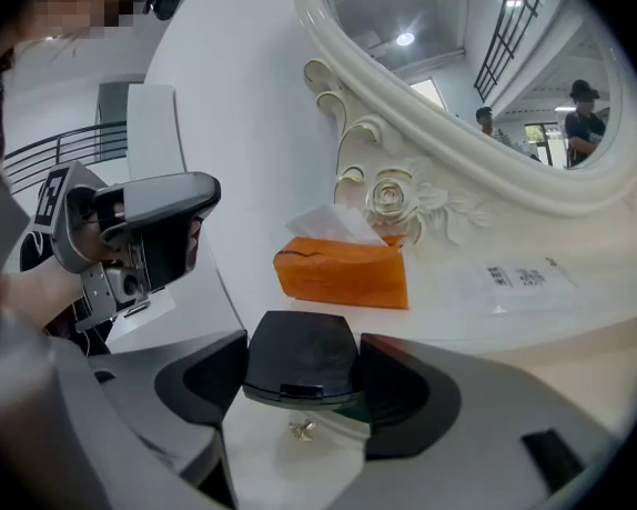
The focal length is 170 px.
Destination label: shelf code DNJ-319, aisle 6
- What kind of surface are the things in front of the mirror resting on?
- A white dressing table
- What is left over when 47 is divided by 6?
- A remainder of 5
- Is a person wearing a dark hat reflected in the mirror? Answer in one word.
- Yes
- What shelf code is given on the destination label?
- The shelf code is DNJ-319.
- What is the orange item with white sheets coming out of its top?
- It is a soft pack of tissues.
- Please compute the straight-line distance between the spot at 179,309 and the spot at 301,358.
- 903 mm
